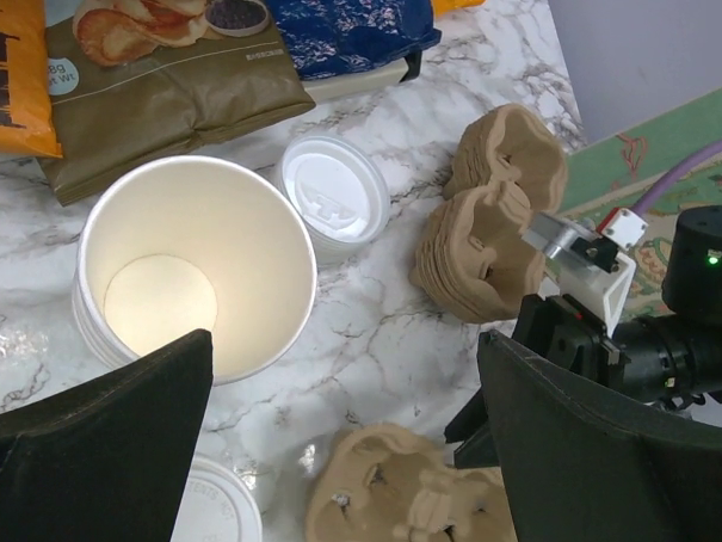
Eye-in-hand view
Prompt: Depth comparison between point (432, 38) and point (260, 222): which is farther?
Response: Point (432, 38).

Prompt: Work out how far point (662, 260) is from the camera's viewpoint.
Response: 478 millimeters.

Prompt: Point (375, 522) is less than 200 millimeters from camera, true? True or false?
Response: False.

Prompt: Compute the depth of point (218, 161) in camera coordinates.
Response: 188 millimeters.

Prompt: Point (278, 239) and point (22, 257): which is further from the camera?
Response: Point (22, 257).

